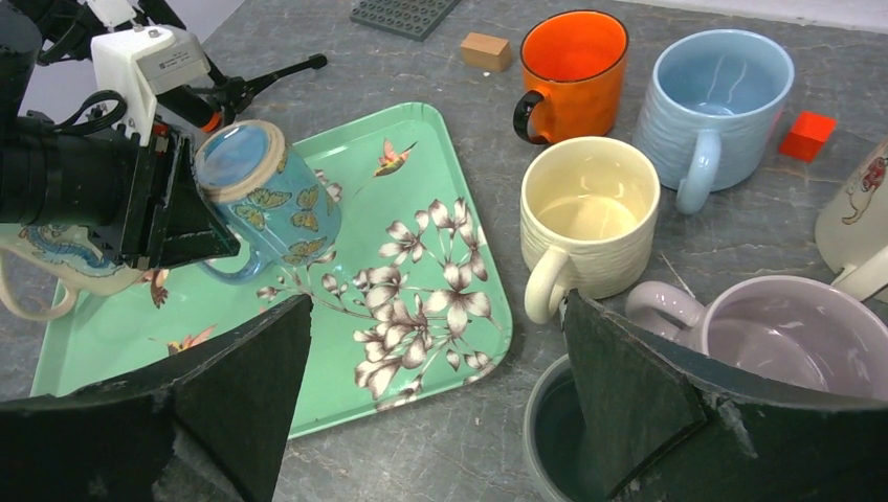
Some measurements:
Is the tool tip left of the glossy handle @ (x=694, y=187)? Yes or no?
yes
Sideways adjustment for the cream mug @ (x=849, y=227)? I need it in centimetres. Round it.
Approximately 27 cm right.
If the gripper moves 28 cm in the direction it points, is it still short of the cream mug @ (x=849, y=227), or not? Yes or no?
no
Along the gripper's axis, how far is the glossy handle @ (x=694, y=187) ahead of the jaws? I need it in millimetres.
155 mm or so.
